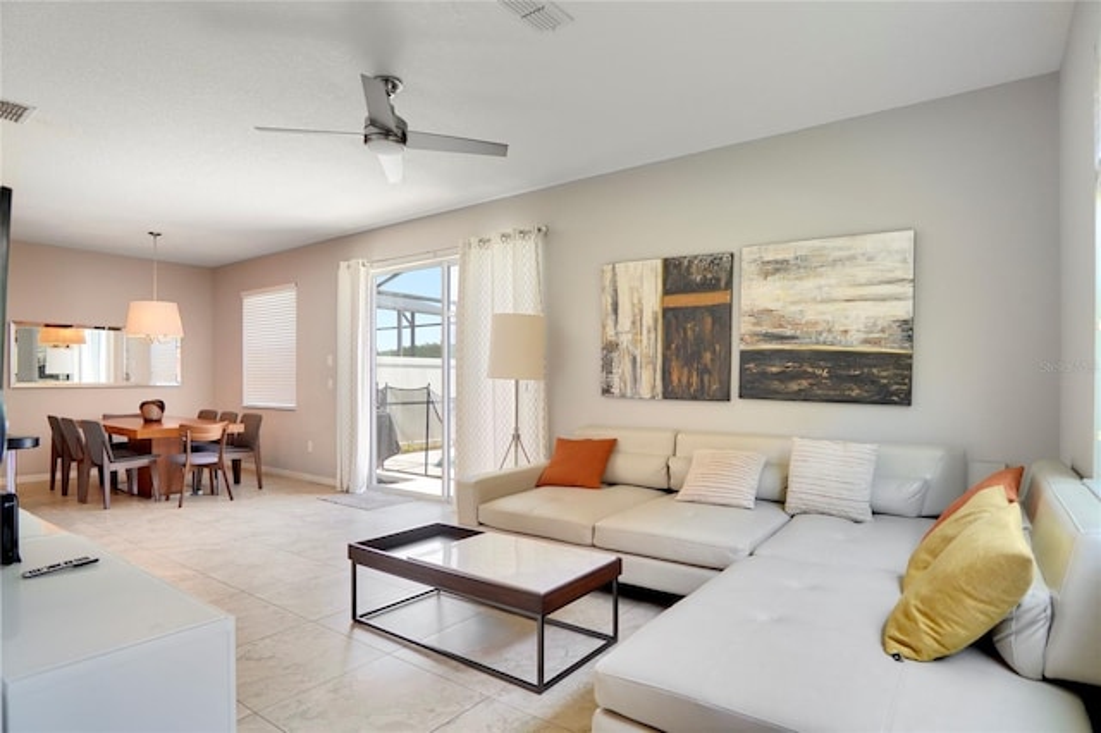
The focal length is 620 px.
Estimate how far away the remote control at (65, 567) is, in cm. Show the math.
Edges: (21, 576), (99, 557)
True size across the view ~ 22.1 cm
Size in pixels = sqrt((99 - 21)**2 + (576 - 557)**2) = 80 px
Depth = focal length * true size / size in pixels = 620 * 22.1 / 80 = 171.3 cm
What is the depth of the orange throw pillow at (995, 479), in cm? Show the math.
Edges: (929, 529), (1018, 497)
True size across the view ~ 37.7 cm
Size in pixels = sqrt((1018 - 929)**2 + (529 - 497)**2) = 95 px
Depth = focal length * true size / size in pixels = 620 * 37.7 / 95 = 246.0 cm
